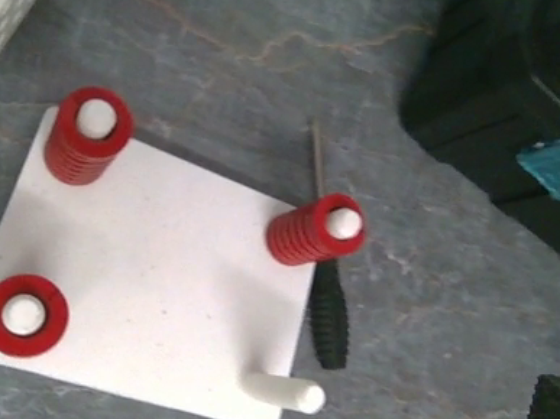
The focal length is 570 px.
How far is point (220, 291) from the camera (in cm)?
29.6
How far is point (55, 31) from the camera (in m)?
0.30
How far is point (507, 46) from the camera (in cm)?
29.3
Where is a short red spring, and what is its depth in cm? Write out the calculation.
Position in the image: (78, 158)
Edges: (58, 113), (113, 158)
Apparent span = √((113 − 58)² + (158 − 113)²) = 71 px
Physical span ≈ 2.8 cm
Distance from the camera = focal length × physical span ÷ apparent span = 570 × 2.8 ÷ 71 = 22.5 cm
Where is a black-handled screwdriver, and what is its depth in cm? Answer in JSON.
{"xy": [327, 295], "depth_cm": 32.5}
